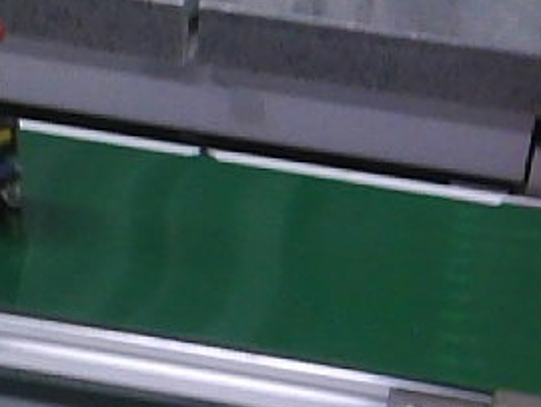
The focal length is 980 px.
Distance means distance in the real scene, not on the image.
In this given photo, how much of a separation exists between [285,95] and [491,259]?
275mm

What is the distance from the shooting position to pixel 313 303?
1.192ft

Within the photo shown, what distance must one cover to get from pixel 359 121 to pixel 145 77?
144 mm

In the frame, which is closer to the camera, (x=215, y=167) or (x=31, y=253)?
(x=31, y=253)

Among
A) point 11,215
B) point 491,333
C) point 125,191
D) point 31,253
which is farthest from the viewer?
point 125,191

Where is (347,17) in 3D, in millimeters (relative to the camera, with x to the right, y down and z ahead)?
(48, -116, 619)

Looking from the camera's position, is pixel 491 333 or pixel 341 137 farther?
pixel 341 137

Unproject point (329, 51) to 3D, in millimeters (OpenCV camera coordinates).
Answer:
(37, -93, 608)

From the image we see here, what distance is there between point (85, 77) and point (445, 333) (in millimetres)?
393

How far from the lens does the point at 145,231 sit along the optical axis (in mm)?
405

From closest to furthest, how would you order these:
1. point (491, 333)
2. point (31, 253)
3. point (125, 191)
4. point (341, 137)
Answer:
point (491, 333), point (31, 253), point (125, 191), point (341, 137)

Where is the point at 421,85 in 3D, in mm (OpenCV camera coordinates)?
(93, -73, 602)

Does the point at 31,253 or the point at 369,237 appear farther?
the point at 369,237

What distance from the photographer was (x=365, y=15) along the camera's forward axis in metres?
0.627

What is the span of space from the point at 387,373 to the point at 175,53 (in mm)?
352

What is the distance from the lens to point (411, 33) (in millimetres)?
598

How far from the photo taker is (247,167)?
18.36 inches

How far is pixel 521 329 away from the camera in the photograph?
35.3 cm

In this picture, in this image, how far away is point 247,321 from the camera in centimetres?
35.0

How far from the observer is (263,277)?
0.378 meters

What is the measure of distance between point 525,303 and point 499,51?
0.250 meters

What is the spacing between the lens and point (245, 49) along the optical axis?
62.1cm

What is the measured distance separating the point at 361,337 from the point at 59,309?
0.346 ft
